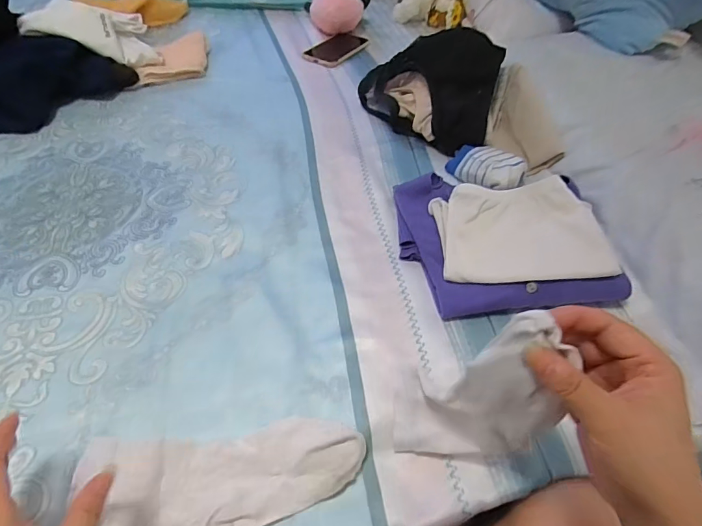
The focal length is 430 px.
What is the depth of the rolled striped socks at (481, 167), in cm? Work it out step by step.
Opposite edges: (446, 162), (524, 179)
Actual size ~ 11.5 cm
Size in the image = sqrt((524 - 446)**2 + (179 - 162)**2) = 80 px
Distance from the camera = focal length * actual size / size in the image = 430 * 11.5 / 80 = 61.8 cm
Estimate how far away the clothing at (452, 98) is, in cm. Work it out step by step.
Opposite edges: (357, 91), (494, 91)
Actual size ~ 22.4 cm
Size in the image = 494 - 357 = 137 px
Distance from the camera = focal length * actual size / size in the image = 430 * 22.4 / 137 = 70.3 cm
